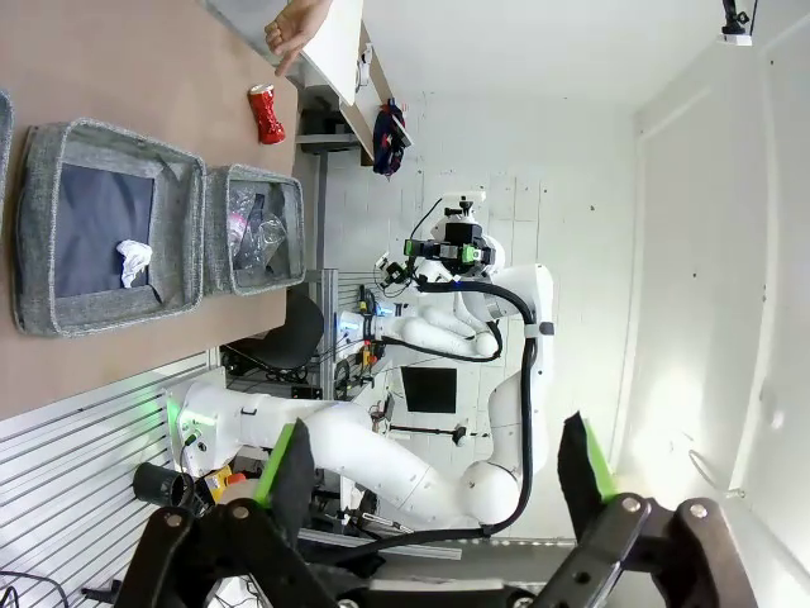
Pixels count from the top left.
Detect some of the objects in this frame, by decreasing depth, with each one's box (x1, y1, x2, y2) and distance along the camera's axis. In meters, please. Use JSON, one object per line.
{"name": "black monitor", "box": [401, 367, 457, 414], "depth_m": 3.073}
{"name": "dark blue backpack", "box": [373, 99, 406, 177], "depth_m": 2.715}
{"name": "black office chair", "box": [223, 289, 324, 381], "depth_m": 1.634}
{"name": "gray fabric storage bin", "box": [205, 165, 305, 295], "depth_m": 0.917}
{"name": "clear plastic bag", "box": [237, 214, 286, 272], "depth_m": 0.858}
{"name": "crushed red soda can", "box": [248, 85, 285, 144], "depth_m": 0.817}
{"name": "clear plastic bag", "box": [228, 187, 254, 261], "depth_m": 0.767}
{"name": "black cylindrical container", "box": [133, 462, 194, 507], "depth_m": 0.728}
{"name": "gray fabric storage bin", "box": [14, 119, 205, 337], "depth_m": 0.614}
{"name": "crumpled white paper", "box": [116, 239, 152, 289], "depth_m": 0.527}

